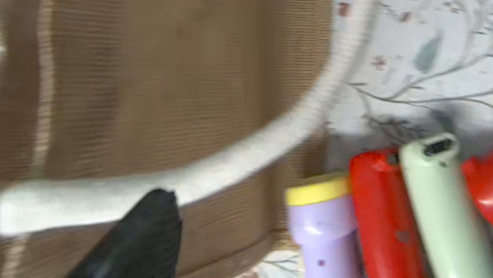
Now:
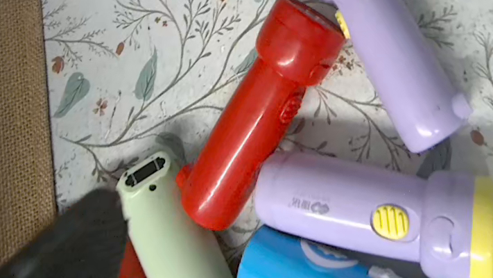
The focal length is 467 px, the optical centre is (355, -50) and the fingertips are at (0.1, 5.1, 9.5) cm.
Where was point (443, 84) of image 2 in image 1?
out of view
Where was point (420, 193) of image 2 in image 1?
out of view
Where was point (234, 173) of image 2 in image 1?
out of view
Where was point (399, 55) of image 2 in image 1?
out of view
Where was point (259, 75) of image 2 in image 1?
out of view
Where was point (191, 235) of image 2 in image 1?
[473, 222]
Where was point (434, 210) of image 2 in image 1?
out of view
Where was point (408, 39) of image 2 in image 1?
out of view
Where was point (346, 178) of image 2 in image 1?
out of view
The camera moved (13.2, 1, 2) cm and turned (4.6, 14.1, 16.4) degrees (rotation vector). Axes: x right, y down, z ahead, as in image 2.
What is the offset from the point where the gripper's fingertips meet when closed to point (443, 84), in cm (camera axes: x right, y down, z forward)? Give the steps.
Same point in image 1: out of view, so can't triangulate
Estimated depth ≈ 24.0 cm
Right of the camera ≈ 4.5 cm
Down from the camera ≈ 6.4 cm
Offset = (right, down, depth) - fingertips = (4.5, 6.4, 24.0) - (0.1, 5.1, 9.5) = (4.4, 1.3, 14.5) cm
Between the fingers? no
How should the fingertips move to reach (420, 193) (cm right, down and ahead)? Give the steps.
Same point in image 1: out of view, so can't triangulate
Estimated depth ≈ 22.4 cm
Right of the camera ≈ 3.1 cm
Down from the camera ≈ 10.9 cm
Offset = (right, down, depth) - fingertips = (3.1, 10.9, 22.4) - (0.1, 5.1, 9.5) = (3.0, 5.8, 12.9) cm
Between the fingers? no
